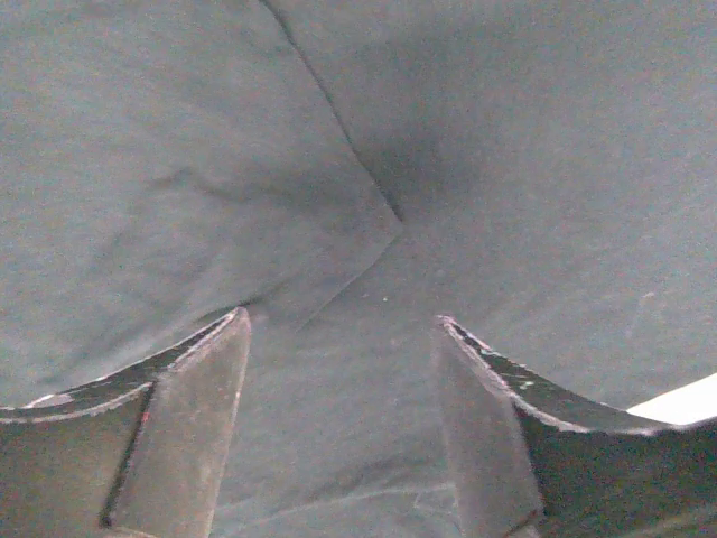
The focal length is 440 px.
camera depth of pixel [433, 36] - 19.2 centimetres
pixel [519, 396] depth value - 8.1 centimetres
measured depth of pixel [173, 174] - 19.8 centimetres
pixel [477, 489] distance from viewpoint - 9.5 centimetres
